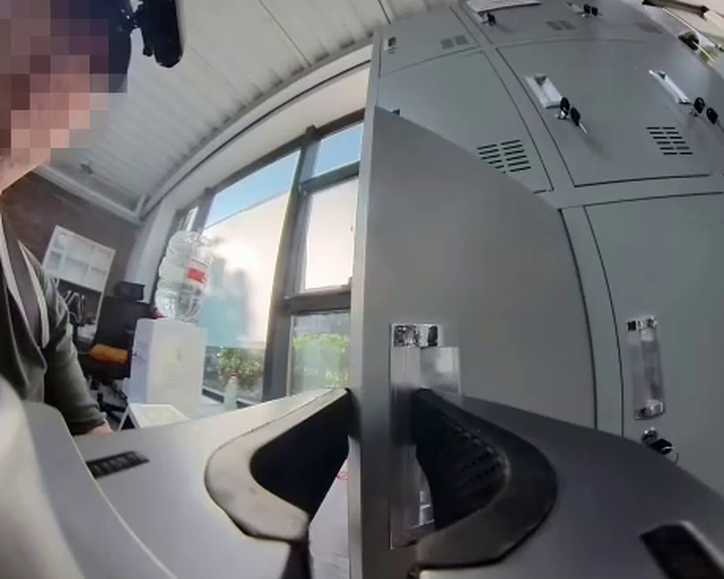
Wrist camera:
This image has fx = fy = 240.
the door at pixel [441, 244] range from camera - 11.8 cm
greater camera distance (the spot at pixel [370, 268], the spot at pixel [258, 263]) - the spot at pixel [258, 263]
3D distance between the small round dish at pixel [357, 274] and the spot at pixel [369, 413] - not in this picture
